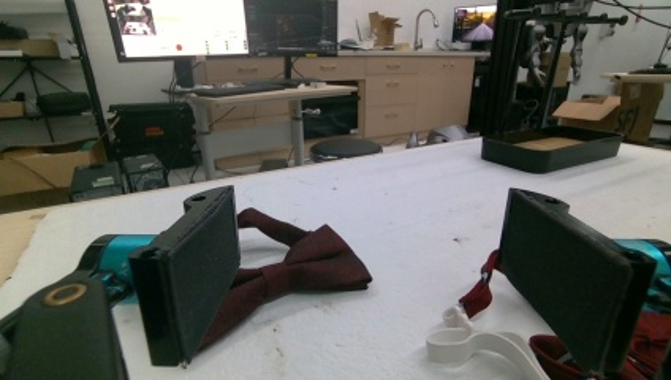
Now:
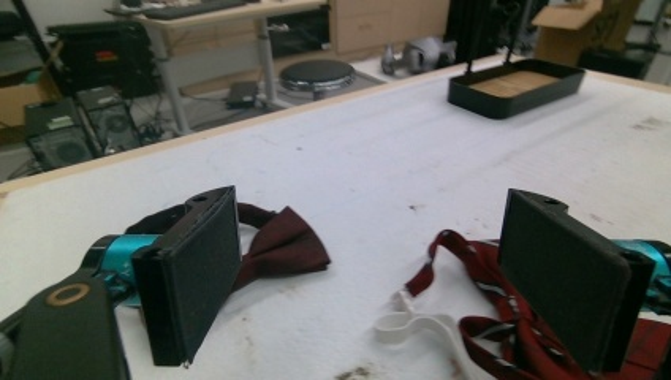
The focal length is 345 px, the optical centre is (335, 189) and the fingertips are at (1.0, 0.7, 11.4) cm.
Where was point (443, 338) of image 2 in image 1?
[512, 360]
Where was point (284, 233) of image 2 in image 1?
[320, 248]
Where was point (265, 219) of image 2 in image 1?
[299, 236]
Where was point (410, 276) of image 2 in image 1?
[464, 293]
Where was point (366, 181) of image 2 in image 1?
[404, 216]
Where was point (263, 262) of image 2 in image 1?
[298, 271]
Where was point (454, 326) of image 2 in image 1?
[526, 345]
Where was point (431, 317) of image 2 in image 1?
[495, 333]
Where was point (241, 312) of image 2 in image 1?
[271, 323]
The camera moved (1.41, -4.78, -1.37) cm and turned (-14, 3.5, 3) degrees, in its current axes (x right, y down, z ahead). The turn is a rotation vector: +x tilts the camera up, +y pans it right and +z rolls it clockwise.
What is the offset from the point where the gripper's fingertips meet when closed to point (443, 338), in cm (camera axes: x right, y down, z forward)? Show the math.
Match in image 1: (512, 360)
Lens distortion: small
With the camera's turn undone = (512, 360) rotated by (14, -3.5, -3) degrees = (479, 254)
Parallax in y = 254 - 338 = -84 px
Pixels from centre = 254 - 189 = 65 px
Depth = (focal length * move down - pixels from centre * move ahead) / parallax = (345 * (-4.78) - 65 * (-1.37)) / (-84) = (-1649.1 - (-89.05)) / (-84) = -1560.05 / (-84) = 18.6 cm
Right of the camera = (x - centre x) * depth / focal length = (443 - 335) * 18.6 / 345 = 5.8 cm
Down from the camera = (y - centre y) * depth / focal length = (338 - 189) * 18.6 / 345 = 8.0 cm
From the fingertips = (right, down, depth) - fingertips = (5.8, 8.0, 18.6) - (1.0, 0.7, 11.4) = (4.8, 7.3, 7.2) cm
Would closing now pinch that exact spot? no
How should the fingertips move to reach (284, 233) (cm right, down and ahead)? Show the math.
Match in image 1: (320, 248)
Lens distortion: small
With the camera's turn undone = (320, 248) rotated by (14, -3.5, -3) degrees = (300, 164)
Parallax in y = 164 - 233 = -69 px
Pixels from centre = 164 - 189 = -25 px
Depth = (focal length * move down - pixels from centre * move ahead) / parallax = (345 * (-4.78) - (-25) * (-1.37)) / (-69) = (-1649.1 - 34.25) / (-69) = -1683.35 / (-69) = 24.4 cm
Right of the camera = (x - centre x) * depth / focal length = (284 - 335) * 24.4 / 345 = -3.6 cm
Down from the camera = (y - centre y) * depth / focal length = (233 - 189) * 24.4 / 345 = 3.1 cm
From the fingertips = (right, down, depth) - fingertips = (-3.6, 3.1, 24.4) - (1.0, 0.7, 11.4) = (-4.6, 2.4, 13.0) cm
Would closing now pinch that exact spot? no
